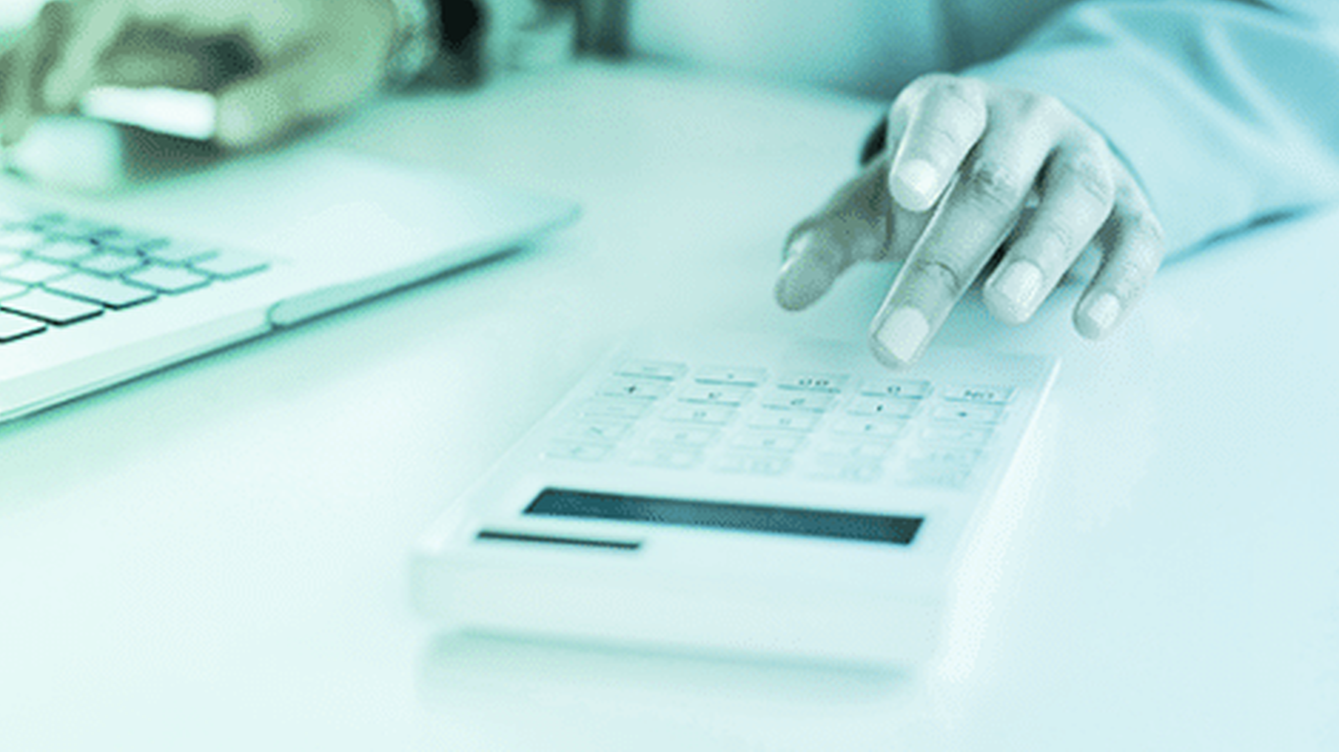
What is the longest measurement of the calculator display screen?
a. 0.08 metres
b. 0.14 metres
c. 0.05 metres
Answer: a
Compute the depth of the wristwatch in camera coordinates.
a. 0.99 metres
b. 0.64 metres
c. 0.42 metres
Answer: a
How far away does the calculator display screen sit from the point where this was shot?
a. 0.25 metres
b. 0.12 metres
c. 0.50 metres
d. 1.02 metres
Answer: c
